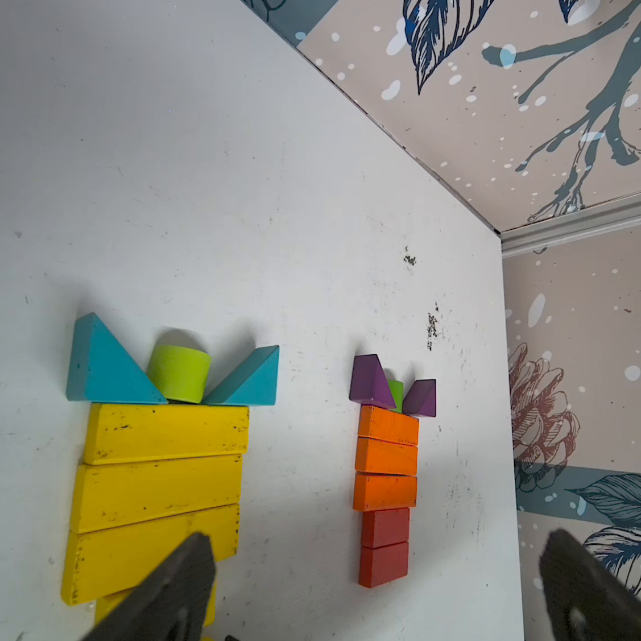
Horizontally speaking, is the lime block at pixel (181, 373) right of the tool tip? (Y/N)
N.
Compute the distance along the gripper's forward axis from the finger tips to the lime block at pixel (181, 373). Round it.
~14 centimeters.
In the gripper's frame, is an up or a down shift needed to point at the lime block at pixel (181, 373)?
Down.
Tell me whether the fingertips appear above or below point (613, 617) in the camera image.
Above.
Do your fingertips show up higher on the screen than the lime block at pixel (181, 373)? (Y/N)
N.
